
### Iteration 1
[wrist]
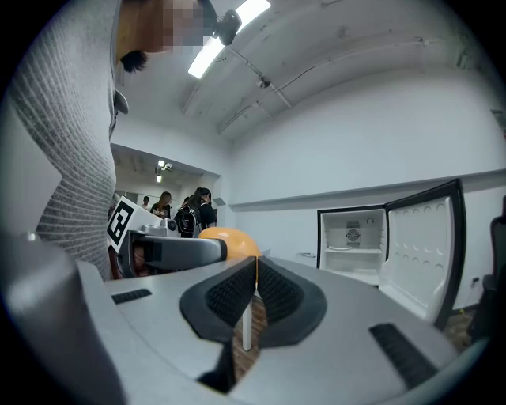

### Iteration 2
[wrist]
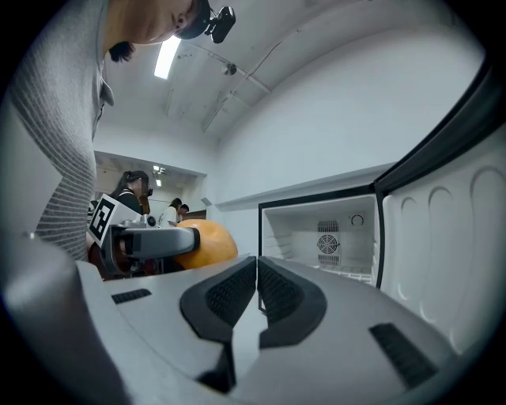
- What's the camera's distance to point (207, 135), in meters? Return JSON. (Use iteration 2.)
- {"estimate_m": 2.75}
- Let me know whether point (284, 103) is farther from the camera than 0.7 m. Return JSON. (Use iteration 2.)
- {"estimate": true}
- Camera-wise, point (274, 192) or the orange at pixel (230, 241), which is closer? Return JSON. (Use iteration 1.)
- {"estimate": "orange at pixel (230, 241)"}
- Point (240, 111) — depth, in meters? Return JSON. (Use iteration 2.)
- {"estimate_m": 2.12}
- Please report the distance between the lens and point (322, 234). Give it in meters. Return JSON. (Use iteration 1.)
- {"estimate_m": 0.69}
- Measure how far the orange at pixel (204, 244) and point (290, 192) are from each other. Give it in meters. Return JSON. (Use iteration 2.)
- {"estimate_m": 1.20}
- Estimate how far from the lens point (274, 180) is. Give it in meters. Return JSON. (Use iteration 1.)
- {"estimate_m": 1.85}
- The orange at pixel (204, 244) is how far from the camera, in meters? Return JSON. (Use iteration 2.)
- {"estimate_m": 0.11}
